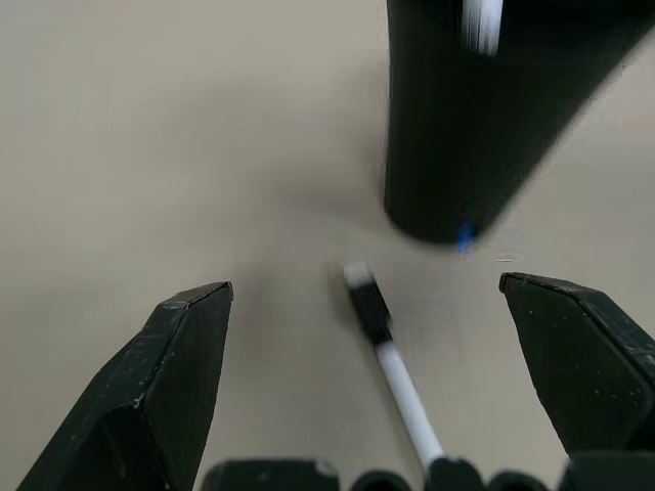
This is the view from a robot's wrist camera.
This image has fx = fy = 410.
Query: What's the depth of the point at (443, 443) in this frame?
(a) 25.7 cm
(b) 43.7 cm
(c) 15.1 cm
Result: (c) 15.1 cm
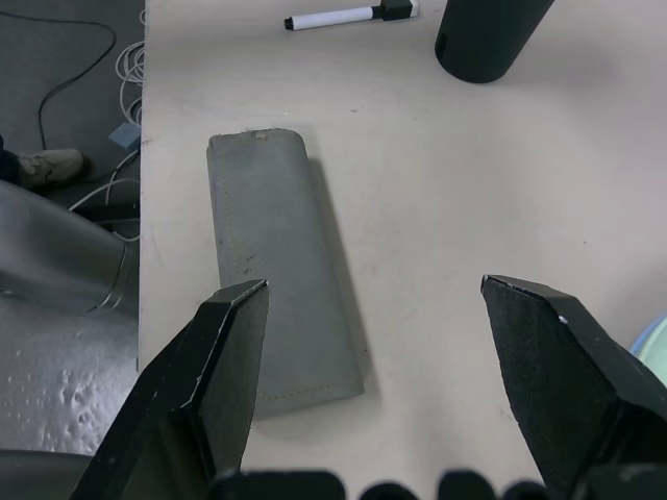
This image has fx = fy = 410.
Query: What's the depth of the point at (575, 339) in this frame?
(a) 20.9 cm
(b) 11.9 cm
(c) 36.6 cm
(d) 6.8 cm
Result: (d) 6.8 cm
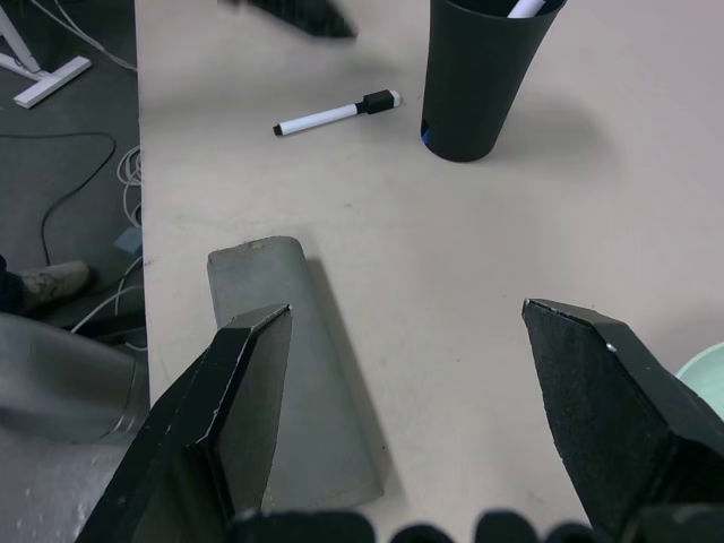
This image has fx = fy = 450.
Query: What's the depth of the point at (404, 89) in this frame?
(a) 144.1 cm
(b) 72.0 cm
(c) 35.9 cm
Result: (c) 35.9 cm
